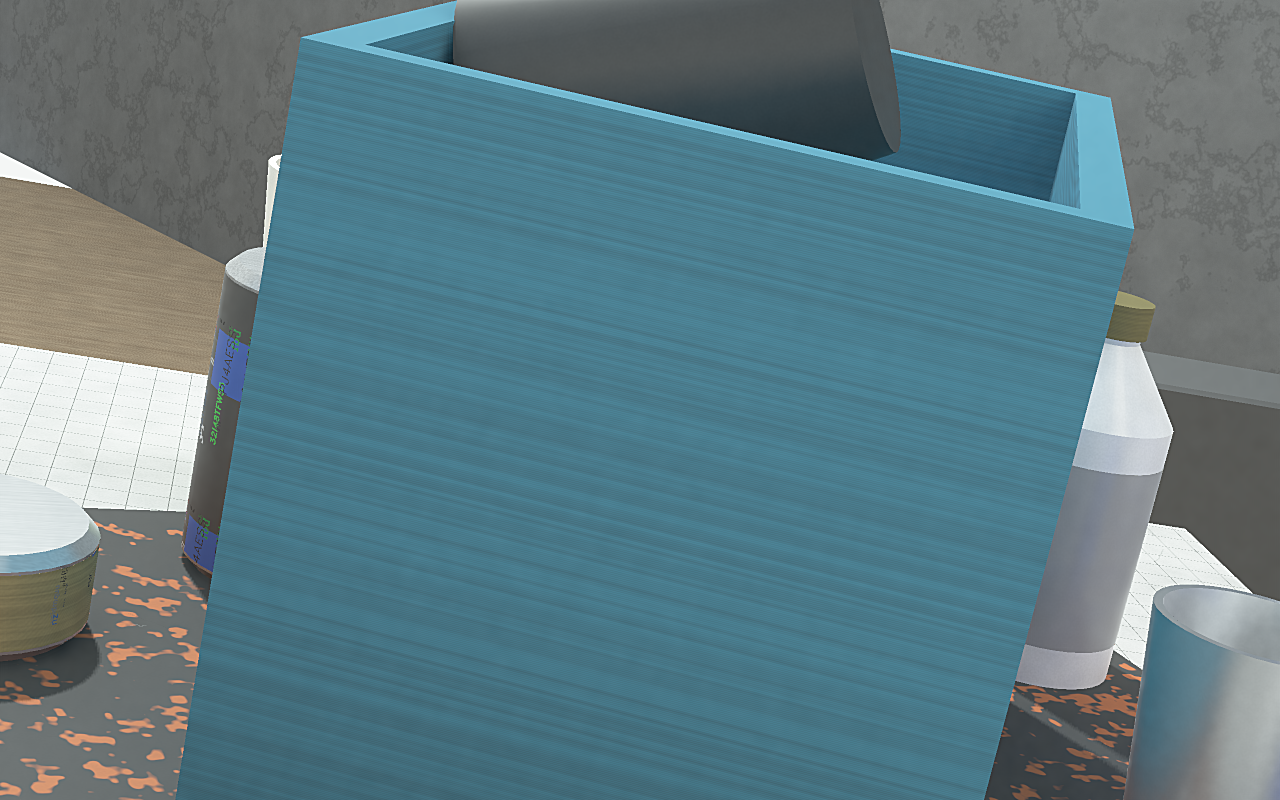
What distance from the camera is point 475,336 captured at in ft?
1.85

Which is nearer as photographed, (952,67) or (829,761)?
(829,761)

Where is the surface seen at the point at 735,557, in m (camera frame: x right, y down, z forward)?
(0.023, 0.038, 0.564)

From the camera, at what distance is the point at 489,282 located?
0.56 m

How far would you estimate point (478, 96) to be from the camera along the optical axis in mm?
549

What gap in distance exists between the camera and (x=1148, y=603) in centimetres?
101.1

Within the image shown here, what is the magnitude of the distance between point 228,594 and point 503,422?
0.284 ft

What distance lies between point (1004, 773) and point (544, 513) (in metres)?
0.28

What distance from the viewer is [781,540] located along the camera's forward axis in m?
0.56

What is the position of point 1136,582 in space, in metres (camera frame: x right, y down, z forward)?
(0.221, 0.081, 1.037)

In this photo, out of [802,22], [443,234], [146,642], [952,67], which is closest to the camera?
[443,234]

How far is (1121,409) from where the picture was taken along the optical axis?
855 millimetres

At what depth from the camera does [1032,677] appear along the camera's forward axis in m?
0.88

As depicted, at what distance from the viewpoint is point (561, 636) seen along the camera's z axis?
1.891ft

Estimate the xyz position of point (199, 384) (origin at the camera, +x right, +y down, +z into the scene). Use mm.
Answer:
(-196, -7, 1037)

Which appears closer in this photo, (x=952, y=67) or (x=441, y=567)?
(x=441, y=567)

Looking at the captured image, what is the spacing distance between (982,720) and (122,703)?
10.83 inches

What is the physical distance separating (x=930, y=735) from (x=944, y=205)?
12.9 cm

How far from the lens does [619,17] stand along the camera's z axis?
635 millimetres

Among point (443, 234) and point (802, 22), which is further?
point (802, 22)

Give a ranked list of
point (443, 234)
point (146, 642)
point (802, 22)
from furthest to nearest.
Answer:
point (146, 642)
point (802, 22)
point (443, 234)

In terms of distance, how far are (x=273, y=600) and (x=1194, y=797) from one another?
292 mm

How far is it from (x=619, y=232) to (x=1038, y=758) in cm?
33.5
